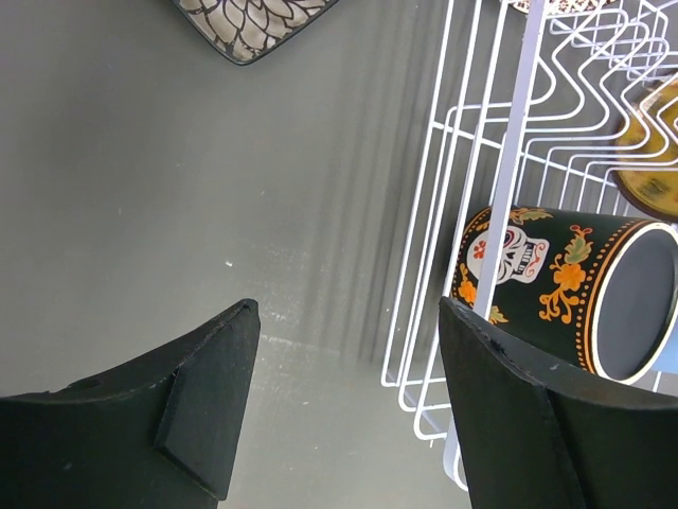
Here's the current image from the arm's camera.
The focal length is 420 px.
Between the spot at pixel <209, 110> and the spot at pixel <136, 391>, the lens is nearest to the spot at pixel <136, 391>.
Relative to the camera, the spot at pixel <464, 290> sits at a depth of 29.9 centimeters.
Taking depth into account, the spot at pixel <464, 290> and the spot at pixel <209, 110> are 20.7 centimeters apart.
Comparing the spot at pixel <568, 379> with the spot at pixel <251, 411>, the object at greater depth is the spot at pixel <251, 411>.
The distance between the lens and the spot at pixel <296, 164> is 27.0 centimeters.
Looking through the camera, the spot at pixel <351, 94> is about 28.0 centimeters away.
